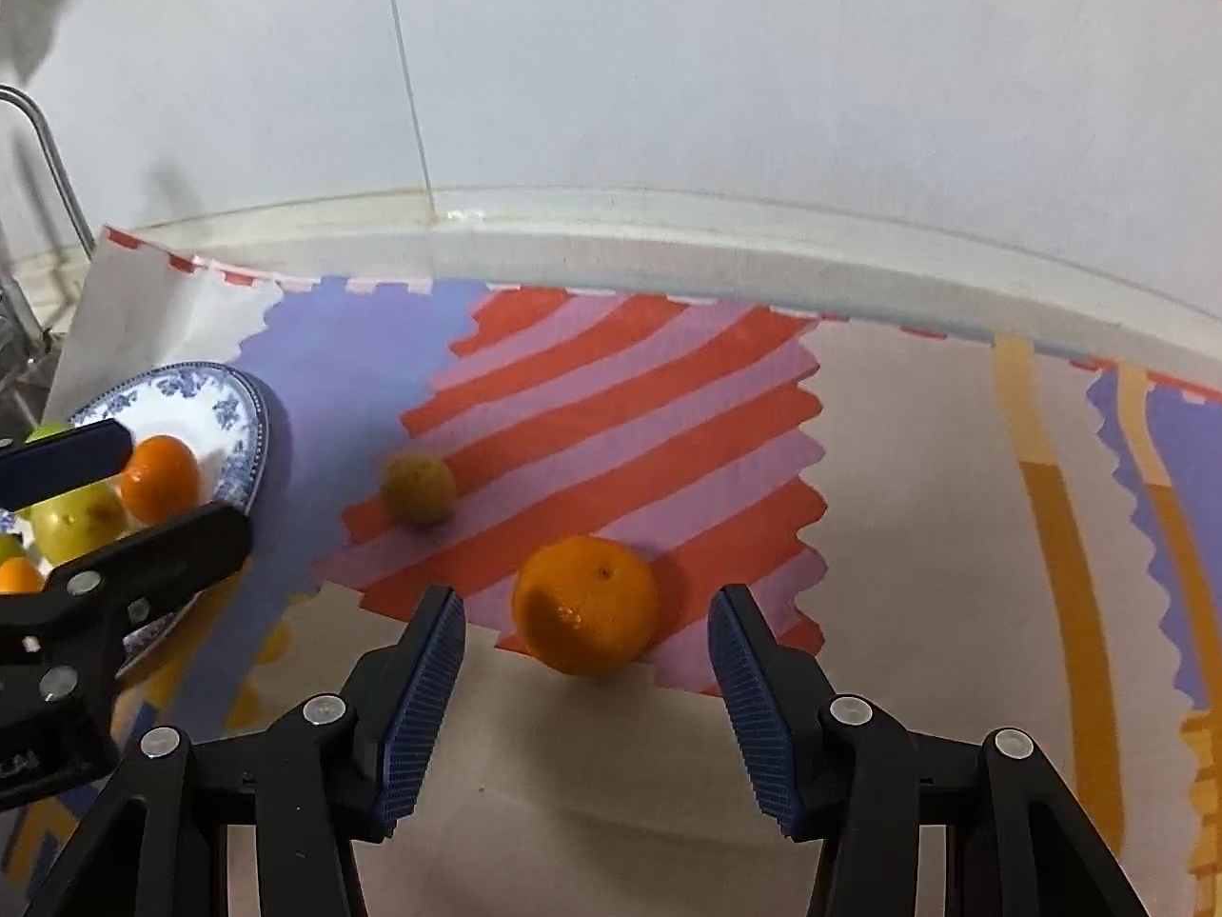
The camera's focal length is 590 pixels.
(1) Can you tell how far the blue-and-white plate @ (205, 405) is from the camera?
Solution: ~27 cm
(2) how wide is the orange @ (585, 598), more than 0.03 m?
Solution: yes
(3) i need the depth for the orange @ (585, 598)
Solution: ~16 cm
